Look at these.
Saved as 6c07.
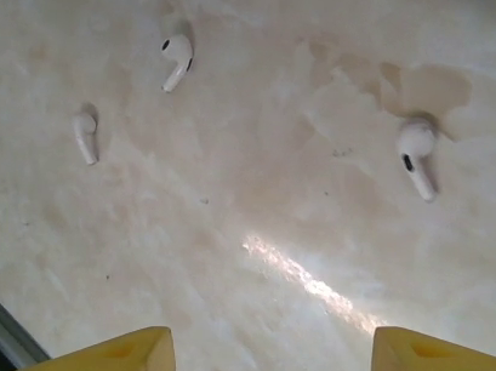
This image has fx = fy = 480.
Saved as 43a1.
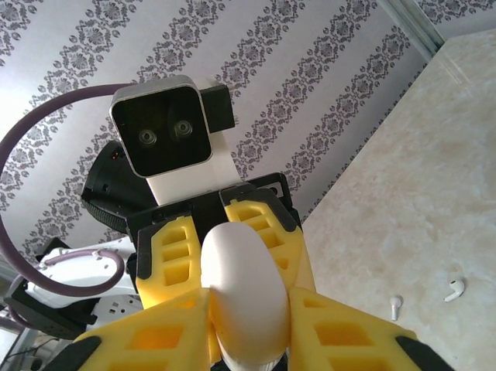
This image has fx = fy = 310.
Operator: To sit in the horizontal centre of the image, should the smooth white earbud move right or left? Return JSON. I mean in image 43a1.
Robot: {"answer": "left"}
